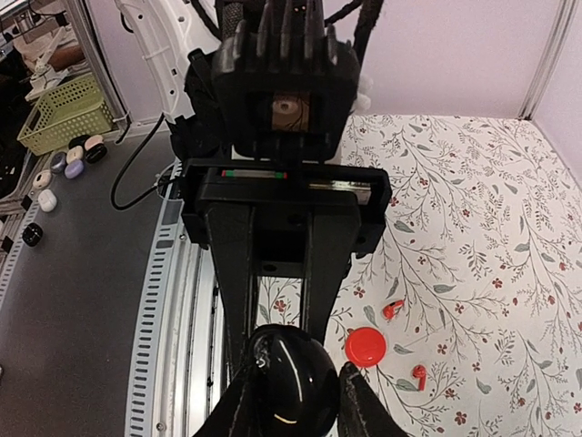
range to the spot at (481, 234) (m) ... 0.42
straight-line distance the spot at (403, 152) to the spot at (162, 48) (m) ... 0.43
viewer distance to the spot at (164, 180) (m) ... 0.53
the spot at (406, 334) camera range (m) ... 0.35
